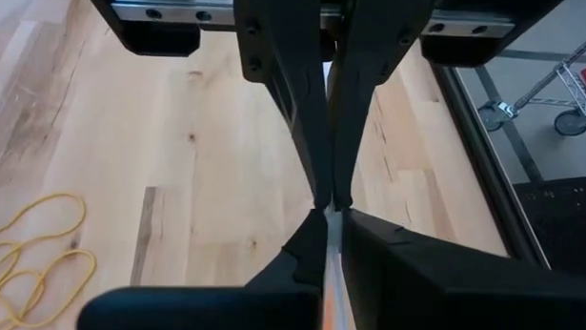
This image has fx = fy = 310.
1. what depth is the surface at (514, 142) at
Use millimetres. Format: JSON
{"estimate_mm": 1348}
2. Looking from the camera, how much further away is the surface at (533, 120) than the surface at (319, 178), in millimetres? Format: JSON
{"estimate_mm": 1331}
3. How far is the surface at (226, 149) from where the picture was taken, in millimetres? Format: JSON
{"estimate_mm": 326}
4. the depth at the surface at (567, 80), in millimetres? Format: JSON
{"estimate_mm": 1048}
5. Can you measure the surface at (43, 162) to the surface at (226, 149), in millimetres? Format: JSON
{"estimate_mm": 171}
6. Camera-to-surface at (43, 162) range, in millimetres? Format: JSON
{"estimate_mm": 293}
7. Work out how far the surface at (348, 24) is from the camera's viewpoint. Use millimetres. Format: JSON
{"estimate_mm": 112}
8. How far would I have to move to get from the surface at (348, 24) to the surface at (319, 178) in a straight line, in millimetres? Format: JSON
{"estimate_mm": 57}
